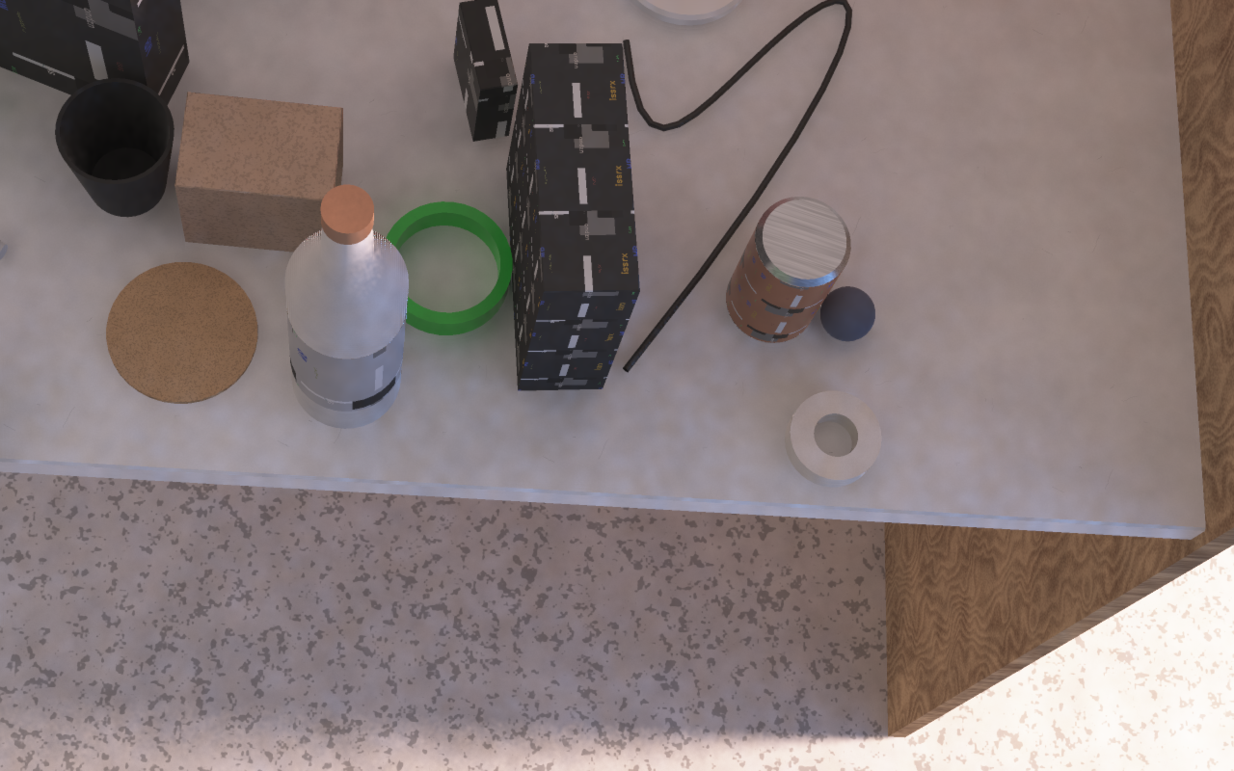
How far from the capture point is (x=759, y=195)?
1528 millimetres

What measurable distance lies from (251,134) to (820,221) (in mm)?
389

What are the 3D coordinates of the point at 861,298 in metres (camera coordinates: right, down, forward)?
(0.175, -0.062, 1.475)

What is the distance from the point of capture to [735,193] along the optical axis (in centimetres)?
153.1

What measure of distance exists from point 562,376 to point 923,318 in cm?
27.9

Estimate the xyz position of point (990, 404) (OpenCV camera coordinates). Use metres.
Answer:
(0.272, 0.014, 1.504)

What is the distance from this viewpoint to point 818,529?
2.429 meters

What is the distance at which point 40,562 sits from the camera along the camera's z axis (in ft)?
7.554

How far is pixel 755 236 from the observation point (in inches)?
54.85

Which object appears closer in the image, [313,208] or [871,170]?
[313,208]

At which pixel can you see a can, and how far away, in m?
(788, 269), 1.383 m

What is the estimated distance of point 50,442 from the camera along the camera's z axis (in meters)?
1.408

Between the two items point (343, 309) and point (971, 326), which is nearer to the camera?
point (343, 309)

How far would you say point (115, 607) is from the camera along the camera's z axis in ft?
7.537

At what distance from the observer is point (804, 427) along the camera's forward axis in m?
1.460

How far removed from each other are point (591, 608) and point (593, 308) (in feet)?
3.607

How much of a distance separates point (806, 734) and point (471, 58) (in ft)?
3.757

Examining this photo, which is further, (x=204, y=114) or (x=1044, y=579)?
(x=1044, y=579)

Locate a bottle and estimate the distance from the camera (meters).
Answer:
(346, 314), 1.245 meters
